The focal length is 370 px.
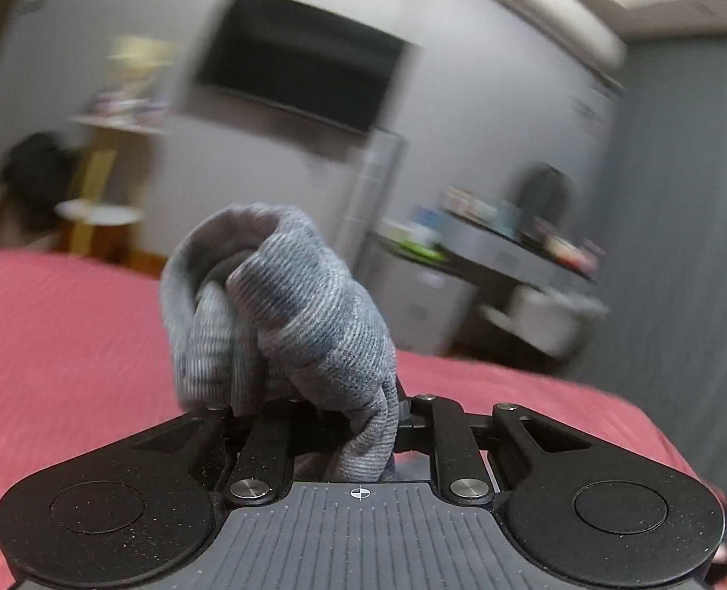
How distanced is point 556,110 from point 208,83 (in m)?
1.88

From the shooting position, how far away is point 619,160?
68.02 inches

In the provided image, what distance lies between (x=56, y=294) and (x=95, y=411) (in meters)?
0.23

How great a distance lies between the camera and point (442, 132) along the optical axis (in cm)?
171.1

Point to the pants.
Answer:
(283, 310)

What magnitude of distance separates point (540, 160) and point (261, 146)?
1.51 meters

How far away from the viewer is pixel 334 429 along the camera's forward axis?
9.5cm

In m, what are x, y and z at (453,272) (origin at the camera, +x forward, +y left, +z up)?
(1.617, -0.398, 0.101)

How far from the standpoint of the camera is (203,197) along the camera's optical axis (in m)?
1.66

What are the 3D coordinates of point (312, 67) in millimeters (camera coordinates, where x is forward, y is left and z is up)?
(1469, 230, 1040)

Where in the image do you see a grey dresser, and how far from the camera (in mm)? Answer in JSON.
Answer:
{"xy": [508, 261], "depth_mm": 1622}

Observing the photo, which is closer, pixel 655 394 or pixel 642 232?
pixel 655 394

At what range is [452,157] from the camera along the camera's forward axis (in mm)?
1765

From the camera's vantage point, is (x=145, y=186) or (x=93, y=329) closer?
(x=93, y=329)

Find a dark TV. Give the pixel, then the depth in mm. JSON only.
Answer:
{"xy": [298, 57], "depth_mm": 1435}

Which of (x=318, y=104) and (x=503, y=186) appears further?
(x=503, y=186)

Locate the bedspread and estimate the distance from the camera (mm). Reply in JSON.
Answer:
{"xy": [59, 340], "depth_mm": 317}

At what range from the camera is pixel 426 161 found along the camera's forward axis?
68.87 inches

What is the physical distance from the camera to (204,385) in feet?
0.31

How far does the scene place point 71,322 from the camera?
353 mm

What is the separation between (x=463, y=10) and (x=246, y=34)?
43.92 inches
